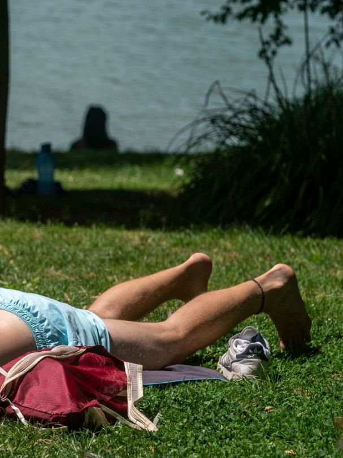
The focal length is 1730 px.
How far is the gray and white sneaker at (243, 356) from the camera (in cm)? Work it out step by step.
Opposite edges: (250, 326), (250, 379)
True size across the view ≈ 26.2 cm
Size in pixels = 379 - 326 = 53 px
Depth = focal length * true size / size in pixels = 1730 * 26.2 / 53 = 855.2 cm
